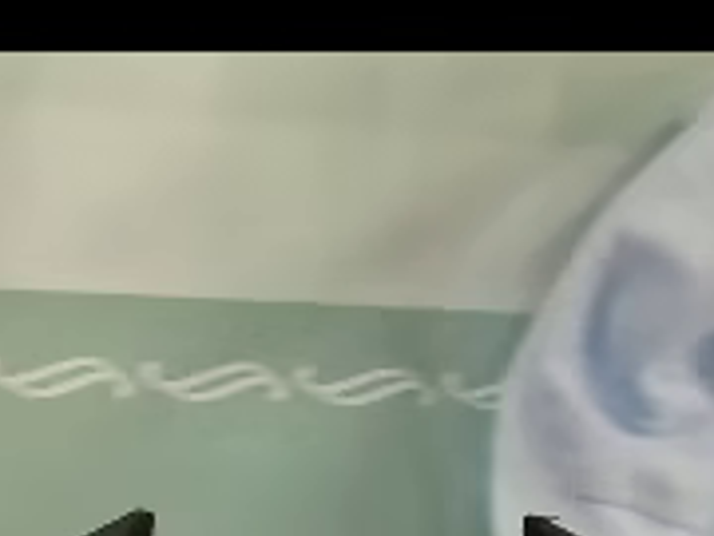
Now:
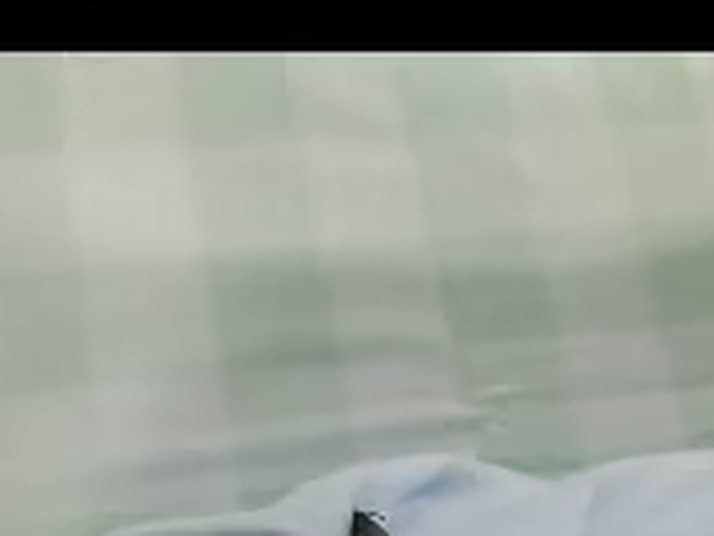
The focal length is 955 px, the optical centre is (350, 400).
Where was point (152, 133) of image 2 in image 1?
out of view
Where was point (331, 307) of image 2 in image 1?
out of view
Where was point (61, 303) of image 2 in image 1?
out of view
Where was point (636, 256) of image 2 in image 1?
out of view
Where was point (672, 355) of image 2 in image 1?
out of view
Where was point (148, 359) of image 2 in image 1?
out of view
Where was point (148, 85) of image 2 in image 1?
out of view
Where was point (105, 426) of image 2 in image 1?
out of view
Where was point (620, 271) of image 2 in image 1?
out of view
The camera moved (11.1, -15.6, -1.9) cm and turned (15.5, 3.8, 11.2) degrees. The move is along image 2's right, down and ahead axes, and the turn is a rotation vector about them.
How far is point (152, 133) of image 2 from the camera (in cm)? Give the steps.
Match in image 1: out of view, so can't triangulate
Estimated depth ≈ 30.7 cm
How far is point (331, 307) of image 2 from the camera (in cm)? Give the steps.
Match in image 1: out of view, so can't triangulate
Estimated depth ≈ 30.7 cm
